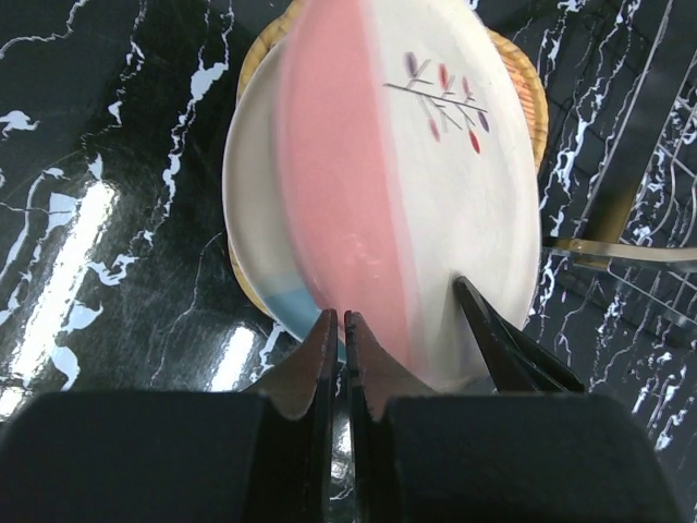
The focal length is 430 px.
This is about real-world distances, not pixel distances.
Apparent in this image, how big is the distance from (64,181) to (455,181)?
0.21 m

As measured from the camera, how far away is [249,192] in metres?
0.21

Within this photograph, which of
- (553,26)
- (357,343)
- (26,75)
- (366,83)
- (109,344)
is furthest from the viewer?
(553,26)

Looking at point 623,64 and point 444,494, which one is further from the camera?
point 623,64

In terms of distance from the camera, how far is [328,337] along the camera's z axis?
4.48 inches

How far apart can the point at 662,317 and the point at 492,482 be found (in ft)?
1.75

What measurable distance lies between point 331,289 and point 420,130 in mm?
94

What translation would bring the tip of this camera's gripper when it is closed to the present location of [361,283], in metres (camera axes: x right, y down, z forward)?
(0.006, -0.012, 0.020)

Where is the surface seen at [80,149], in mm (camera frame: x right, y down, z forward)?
(-149, -64, 231)

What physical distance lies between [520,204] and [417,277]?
0.11m

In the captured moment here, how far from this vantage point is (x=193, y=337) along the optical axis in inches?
10.65

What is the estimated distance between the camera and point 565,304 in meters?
0.39

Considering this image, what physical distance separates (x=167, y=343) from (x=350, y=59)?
0.653 feet

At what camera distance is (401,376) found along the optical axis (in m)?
0.09

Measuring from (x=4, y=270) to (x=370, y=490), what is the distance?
25.2 centimetres

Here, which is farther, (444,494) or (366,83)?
(366,83)

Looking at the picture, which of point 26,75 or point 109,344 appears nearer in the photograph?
point 26,75

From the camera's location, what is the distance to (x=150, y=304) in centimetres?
25.8

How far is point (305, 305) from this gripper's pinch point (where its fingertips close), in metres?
0.08

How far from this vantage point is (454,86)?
22.4cm

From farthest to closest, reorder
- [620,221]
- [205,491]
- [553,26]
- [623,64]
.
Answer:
[623,64] → [553,26] → [620,221] → [205,491]

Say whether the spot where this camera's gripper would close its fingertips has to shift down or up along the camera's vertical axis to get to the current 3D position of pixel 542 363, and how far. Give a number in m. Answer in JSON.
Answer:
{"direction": "down", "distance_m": 0.028}

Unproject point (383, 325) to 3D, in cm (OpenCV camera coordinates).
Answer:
(1.4, 2.5, 17.9)

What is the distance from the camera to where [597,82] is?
36.5 cm

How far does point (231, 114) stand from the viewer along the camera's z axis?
25.8 cm

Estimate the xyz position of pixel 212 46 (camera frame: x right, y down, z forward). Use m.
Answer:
(-0.081, -0.129, 0.248)

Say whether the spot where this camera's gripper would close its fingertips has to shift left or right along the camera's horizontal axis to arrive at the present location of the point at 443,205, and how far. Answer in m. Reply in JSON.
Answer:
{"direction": "right", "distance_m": 0.048}
